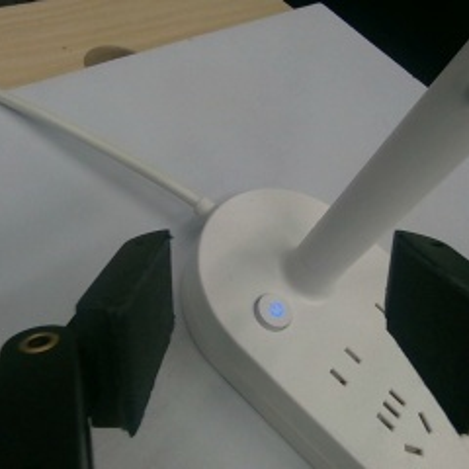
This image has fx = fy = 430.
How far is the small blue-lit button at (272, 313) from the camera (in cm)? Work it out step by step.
Real span ≈ 1.5 cm
Endpoints: (272, 294), (272, 329)
Span in the image = 329 - 294 = 35 px
Depth = focal length × real span / span in the image = 430 × 1.5 / 35 = 18.4 cm
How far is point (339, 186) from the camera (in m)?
0.286
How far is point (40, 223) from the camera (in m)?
0.193
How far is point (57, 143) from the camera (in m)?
0.223
